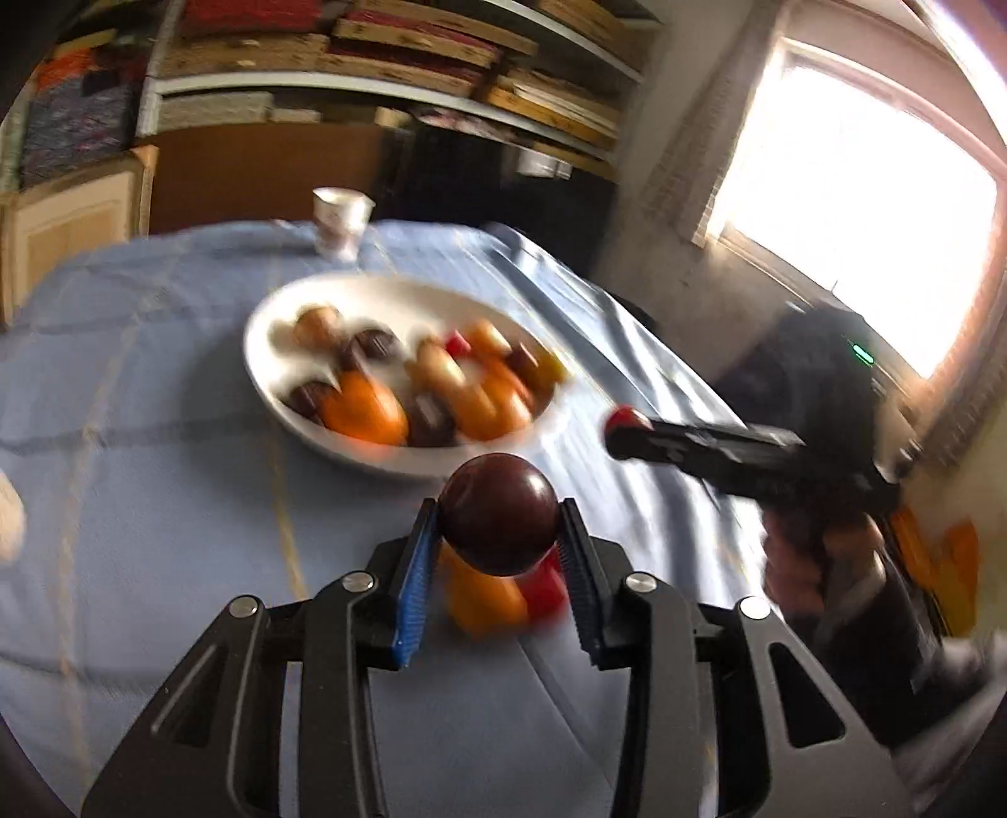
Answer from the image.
### In the picture, if the paper cup at <340, 211> slid a little to the left, would the sideways gap between the paper cup at <340, 211> and the dark purple fruit at <498, 509> widen?
[1] yes
[2] no
1

### The arm sets a ruler down so it separates the paper cup at <340, 211> from the dark purple fruit at <498, 509>. Which side of the ruler is the dark purple fruit at <498, 509> on in the image, right or left?
[1] left
[2] right
2

